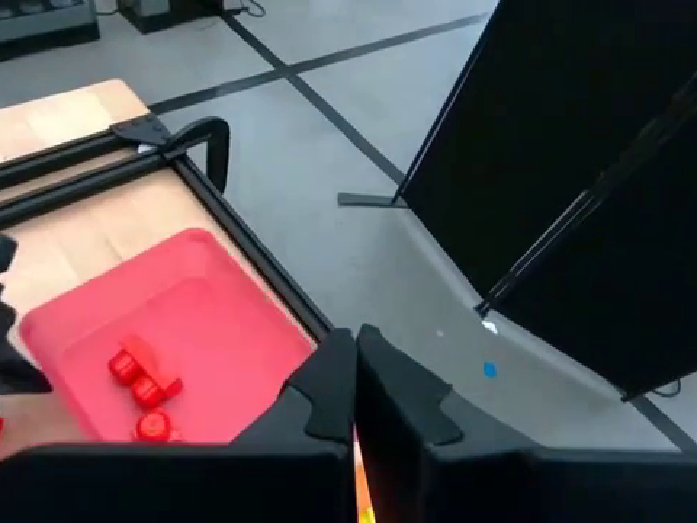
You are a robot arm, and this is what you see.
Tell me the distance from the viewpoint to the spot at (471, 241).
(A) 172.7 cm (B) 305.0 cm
A
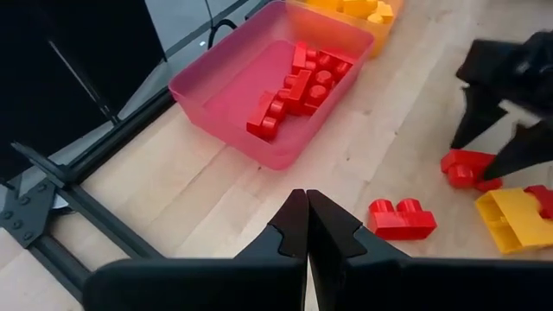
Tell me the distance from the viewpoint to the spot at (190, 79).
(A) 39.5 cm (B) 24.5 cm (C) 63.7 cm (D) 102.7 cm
A
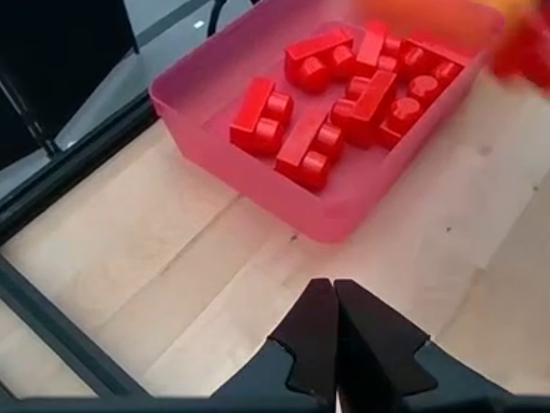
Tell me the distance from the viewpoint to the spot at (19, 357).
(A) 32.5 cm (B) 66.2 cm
A
